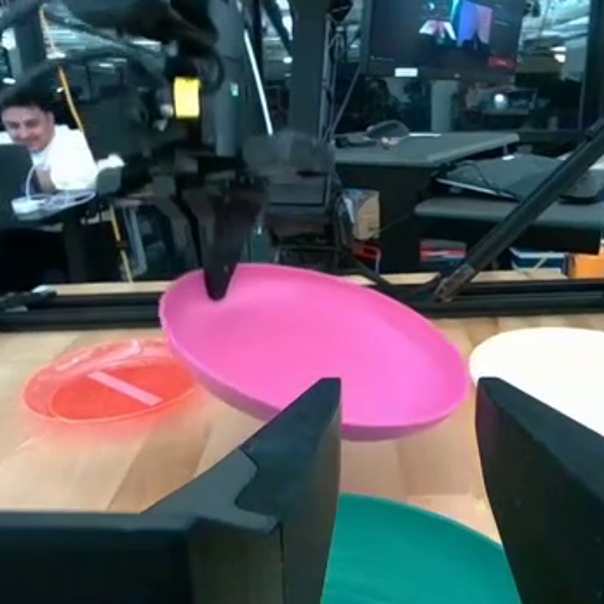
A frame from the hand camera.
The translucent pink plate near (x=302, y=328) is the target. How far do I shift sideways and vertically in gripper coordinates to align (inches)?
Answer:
Go 1.9 in left and 3.8 in down.
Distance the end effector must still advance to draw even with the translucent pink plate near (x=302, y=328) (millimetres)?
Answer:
Approx. 267 mm.
